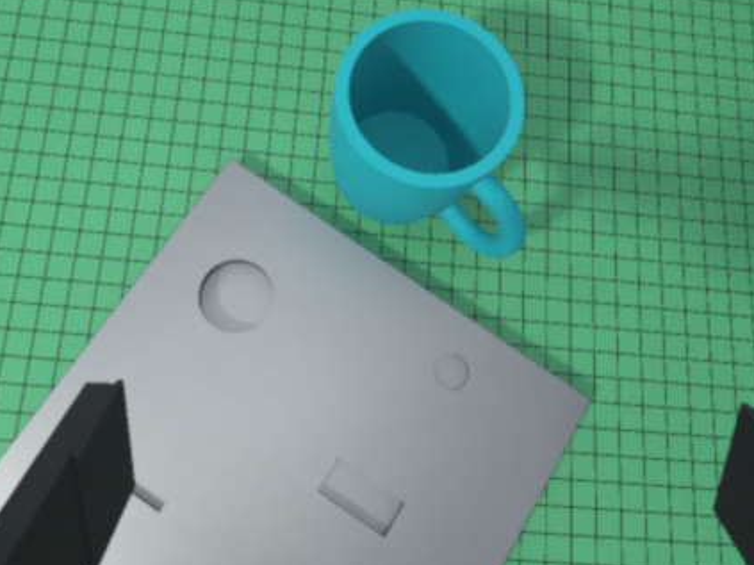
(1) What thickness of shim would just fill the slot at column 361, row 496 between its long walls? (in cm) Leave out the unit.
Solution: 1.6
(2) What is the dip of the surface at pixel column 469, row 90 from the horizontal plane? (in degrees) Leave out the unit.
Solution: 88
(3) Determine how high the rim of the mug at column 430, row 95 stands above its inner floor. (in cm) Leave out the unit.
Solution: 7.6
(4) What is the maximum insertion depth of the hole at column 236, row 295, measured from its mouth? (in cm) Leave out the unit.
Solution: 1.0
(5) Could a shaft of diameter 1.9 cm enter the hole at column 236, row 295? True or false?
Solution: True.
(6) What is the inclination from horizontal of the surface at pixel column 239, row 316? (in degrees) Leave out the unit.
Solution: 0
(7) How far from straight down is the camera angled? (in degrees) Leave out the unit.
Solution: 12
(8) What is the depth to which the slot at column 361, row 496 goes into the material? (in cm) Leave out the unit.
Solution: 0.5
